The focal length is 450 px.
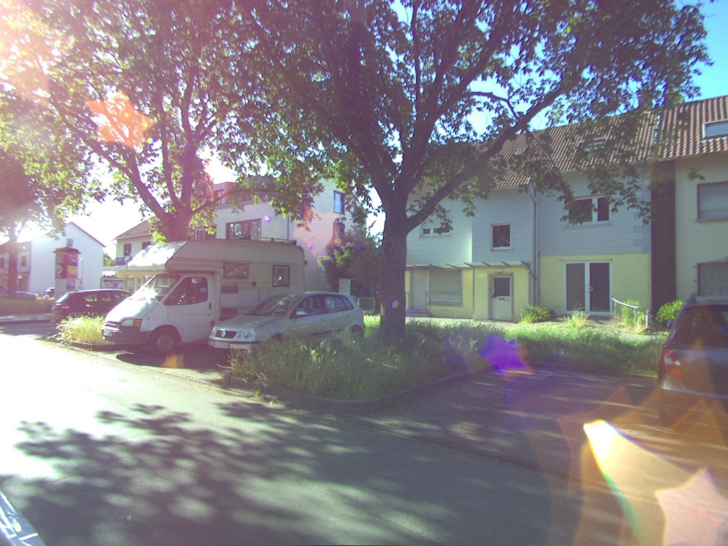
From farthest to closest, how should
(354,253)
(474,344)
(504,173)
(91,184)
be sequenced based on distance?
1. (354,253)
2. (91,184)
3. (504,173)
4. (474,344)

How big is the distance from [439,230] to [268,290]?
17.5 ft

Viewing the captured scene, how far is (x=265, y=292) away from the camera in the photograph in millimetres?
12126

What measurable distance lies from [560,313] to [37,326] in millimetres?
22576

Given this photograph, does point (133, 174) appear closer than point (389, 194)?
No

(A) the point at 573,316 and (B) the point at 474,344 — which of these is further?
(A) the point at 573,316

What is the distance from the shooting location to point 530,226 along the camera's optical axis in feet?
67.9

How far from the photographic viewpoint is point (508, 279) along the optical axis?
2141cm

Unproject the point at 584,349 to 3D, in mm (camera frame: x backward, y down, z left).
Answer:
(-9980, 1608, -4773)

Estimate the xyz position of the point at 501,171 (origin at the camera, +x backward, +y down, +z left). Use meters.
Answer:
(-11.67, -2.51, -3.49)

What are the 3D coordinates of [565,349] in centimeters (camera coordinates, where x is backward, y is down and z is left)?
(-990, 159, -433)

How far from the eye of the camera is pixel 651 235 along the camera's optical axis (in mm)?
18459

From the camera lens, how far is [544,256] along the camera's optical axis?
2087 centimetres

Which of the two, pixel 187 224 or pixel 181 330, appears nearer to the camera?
pixel 181 330

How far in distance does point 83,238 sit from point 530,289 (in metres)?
65.2

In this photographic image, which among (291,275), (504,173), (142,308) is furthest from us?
(291,275)

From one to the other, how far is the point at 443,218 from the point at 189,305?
6.20m

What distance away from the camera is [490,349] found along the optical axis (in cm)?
971

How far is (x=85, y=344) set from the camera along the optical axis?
11263 millimetres

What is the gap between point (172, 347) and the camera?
1033 centimetres

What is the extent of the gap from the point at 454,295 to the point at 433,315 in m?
12.7

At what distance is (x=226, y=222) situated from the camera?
34787 mm

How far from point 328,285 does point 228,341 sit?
19910 millimetres
